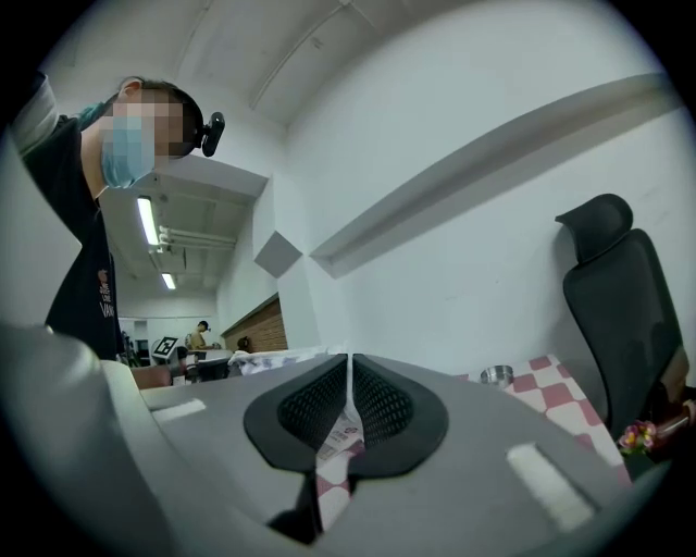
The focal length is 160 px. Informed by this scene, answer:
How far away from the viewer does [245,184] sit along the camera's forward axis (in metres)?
0.982

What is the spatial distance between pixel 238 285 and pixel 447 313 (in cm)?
274.0

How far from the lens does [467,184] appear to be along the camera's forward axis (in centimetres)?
52.2

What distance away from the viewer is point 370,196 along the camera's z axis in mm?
641

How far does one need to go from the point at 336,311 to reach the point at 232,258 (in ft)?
9.635

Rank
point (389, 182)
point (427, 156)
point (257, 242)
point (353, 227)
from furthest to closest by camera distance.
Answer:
1. point (257, 242)
2. point (353, 227)
3. point (389, 182)
4. point (427, 156)

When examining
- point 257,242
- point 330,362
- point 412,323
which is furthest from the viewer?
point 257,242

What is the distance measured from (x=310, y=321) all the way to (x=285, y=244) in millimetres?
456

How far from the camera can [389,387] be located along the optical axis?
2.75 inches

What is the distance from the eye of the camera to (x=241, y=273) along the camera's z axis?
7.153 feet

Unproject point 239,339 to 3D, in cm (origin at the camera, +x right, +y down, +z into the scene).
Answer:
(-190.1, 113.0, 240.8)

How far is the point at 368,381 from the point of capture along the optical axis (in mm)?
88

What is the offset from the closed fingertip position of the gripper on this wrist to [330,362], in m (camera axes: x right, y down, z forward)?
(-0.006, 0.004, -0.009)

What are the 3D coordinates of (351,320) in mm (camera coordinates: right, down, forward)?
(11, 256, 893)

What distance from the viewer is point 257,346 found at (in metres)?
2.076

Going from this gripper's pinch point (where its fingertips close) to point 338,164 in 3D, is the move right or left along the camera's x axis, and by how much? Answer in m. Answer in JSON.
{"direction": "left", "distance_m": 0.052}

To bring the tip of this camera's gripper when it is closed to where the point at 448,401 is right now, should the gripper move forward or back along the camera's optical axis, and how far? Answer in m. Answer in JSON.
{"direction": "back", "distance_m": 0.060}

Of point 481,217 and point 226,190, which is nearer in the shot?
point 481,217

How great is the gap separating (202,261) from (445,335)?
16.017 ft

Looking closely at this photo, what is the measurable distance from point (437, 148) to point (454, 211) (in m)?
0.248

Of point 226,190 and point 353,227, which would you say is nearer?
point 353,227

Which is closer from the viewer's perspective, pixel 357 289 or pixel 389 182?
pixel 389 182

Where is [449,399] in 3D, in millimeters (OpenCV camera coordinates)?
(39, 49, 48)

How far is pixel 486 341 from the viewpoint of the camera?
1.517 feet

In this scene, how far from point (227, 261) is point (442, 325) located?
3982mm

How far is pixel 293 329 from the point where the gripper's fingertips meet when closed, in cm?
99.1

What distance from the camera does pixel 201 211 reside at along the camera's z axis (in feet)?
6.609
